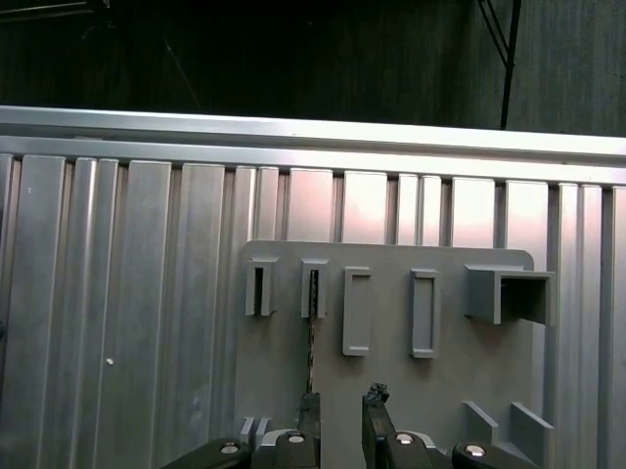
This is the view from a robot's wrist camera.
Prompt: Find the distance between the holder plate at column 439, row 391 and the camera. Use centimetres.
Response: Around 27.0cm.

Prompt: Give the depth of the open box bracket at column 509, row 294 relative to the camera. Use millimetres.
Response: Its depth is about 273mm.

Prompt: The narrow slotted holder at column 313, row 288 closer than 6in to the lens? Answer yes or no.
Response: No

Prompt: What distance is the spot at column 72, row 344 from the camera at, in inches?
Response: The camera is 10.9in from the spot at column 72, row 344.

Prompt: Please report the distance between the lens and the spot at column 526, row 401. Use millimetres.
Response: Around 269mm.

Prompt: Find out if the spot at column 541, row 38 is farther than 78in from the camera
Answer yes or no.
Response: No

